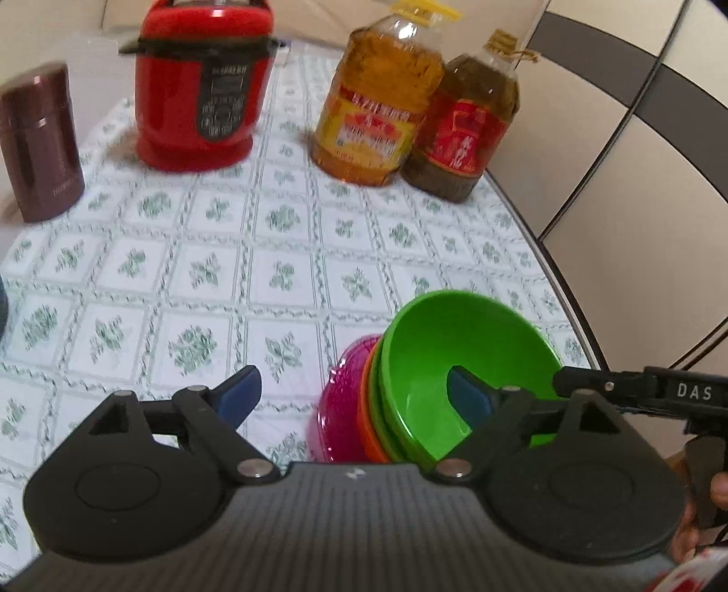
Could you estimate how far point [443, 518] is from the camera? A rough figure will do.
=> 5 cm.
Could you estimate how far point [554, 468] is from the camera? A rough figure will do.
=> 5 cm.
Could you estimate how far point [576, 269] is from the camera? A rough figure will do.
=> 130 cm.
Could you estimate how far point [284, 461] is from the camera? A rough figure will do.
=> 25 cm.
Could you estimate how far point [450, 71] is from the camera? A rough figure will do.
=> 48 cm.
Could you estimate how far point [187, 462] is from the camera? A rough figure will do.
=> 6 cm.
